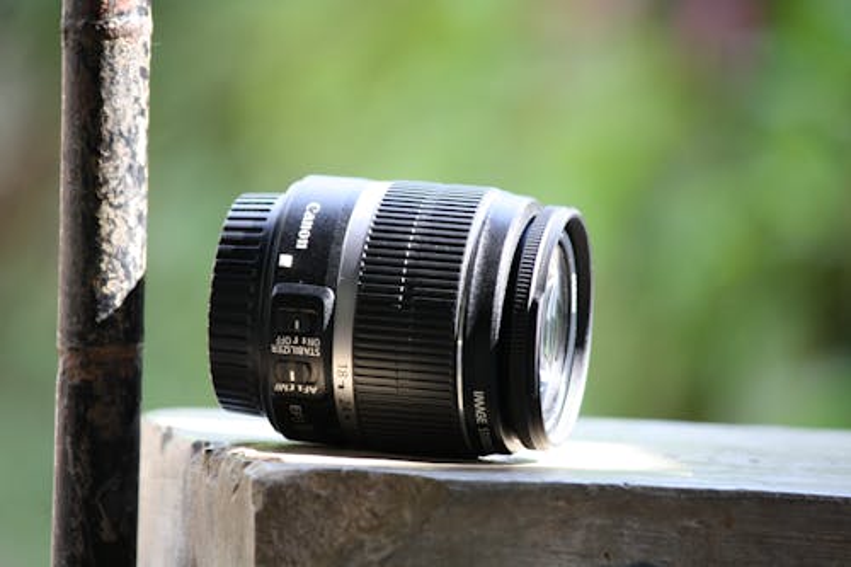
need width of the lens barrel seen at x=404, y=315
0.068 m
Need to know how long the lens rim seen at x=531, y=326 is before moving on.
0.061 m
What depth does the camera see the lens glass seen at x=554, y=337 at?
0.625 m
